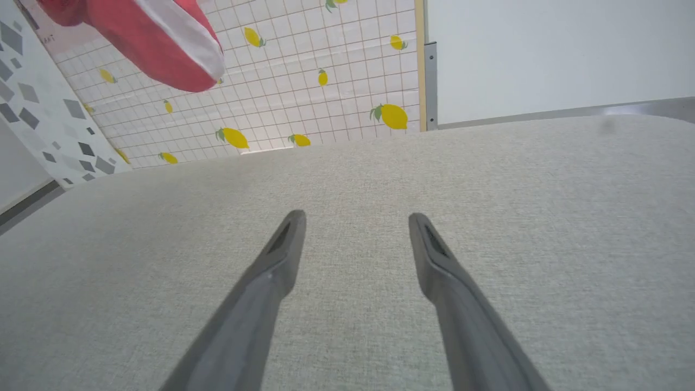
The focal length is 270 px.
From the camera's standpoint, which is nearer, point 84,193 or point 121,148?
point 84,193

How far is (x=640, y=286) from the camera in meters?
0.150

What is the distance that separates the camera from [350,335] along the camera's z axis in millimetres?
161

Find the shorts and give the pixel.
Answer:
(147, 38)

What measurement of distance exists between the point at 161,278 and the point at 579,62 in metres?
1.205

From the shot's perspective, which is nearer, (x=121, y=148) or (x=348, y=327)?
(x=348, y=327)

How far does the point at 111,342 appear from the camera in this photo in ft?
0.619

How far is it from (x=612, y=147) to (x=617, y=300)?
200 millimetres

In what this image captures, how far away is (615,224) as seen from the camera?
18.8 centimetres

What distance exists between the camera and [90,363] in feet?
0.586

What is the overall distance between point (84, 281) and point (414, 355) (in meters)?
0.308

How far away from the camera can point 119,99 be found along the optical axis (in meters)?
0.964

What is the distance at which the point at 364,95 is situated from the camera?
83.7cm

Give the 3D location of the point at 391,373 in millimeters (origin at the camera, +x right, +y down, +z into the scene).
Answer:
(24, 96, 141)

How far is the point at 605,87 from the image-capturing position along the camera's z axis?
869 millimetres

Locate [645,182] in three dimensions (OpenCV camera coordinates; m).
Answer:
(0.253, -0.010, 0.217)

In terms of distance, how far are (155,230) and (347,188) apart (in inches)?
8.56

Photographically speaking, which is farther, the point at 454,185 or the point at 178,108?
the point at 178,108
